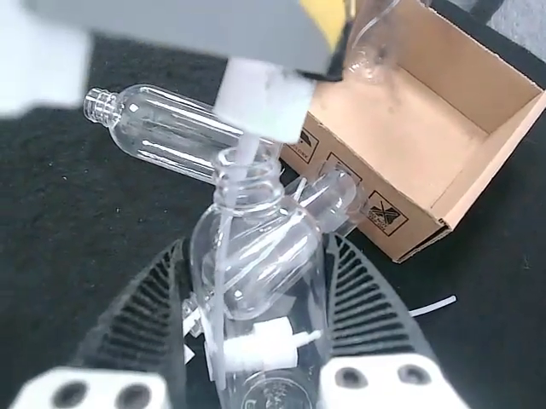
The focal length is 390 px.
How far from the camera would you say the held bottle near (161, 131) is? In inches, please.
8.0 inches
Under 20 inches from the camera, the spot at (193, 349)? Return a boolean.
True
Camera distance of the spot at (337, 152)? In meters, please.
0.211 meters
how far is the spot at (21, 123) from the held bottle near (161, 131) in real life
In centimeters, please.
9.3 centimeters
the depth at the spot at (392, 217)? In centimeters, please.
20.7 centimeters
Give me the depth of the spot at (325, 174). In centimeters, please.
21.9 centimeters
